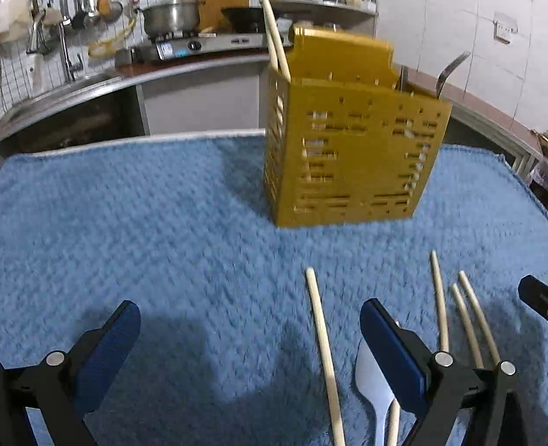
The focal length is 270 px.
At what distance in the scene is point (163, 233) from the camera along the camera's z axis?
0.222 meters

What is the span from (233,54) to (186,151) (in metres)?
0.828

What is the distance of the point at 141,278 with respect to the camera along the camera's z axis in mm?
186

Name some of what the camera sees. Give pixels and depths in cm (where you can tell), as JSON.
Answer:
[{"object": "blue towel", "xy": [162, 246], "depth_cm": 21.0}, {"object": "metal utensil", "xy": [451, 70]}, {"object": "white spoon", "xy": [375, 390], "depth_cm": 13.2}, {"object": "yellow slotted utensil holder", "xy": [349, 142], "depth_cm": 18.9}]

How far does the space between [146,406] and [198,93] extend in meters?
1.059

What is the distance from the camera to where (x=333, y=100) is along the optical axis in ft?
0.537

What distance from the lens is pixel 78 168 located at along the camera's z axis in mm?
295

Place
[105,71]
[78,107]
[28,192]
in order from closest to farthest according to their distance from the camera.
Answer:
[28,192] → [78,107] → [105,71]

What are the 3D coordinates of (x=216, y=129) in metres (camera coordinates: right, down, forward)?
(-0.249, -0.412, 1.117)

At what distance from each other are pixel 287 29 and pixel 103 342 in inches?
71.06

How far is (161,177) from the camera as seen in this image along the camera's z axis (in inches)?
11.15

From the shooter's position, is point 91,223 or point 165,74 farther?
point 165,74

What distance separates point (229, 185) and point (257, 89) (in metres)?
1.032

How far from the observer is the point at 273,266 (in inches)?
8.12

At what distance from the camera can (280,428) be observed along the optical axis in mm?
120

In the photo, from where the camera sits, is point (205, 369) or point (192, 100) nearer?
point (205, 369)

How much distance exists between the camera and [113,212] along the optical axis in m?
0.237

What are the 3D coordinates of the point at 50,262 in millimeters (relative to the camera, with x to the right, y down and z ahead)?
(-204, 36, 182)
